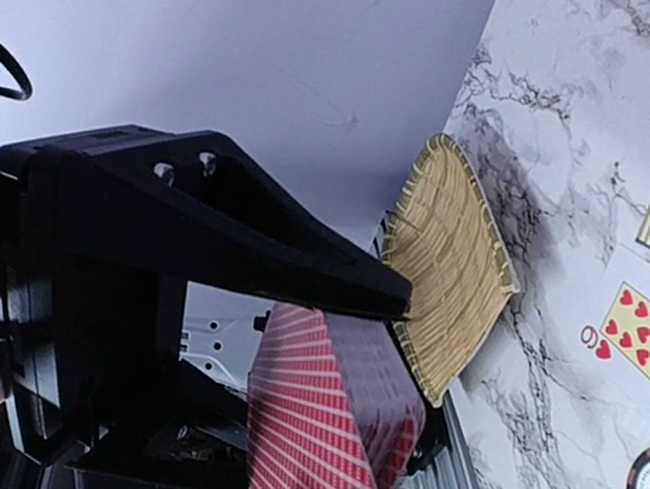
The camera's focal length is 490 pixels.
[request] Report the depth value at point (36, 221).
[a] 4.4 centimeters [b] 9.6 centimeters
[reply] b
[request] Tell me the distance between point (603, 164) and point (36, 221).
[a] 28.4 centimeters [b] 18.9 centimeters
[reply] a
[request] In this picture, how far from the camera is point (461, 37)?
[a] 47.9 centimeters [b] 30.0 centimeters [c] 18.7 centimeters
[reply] a
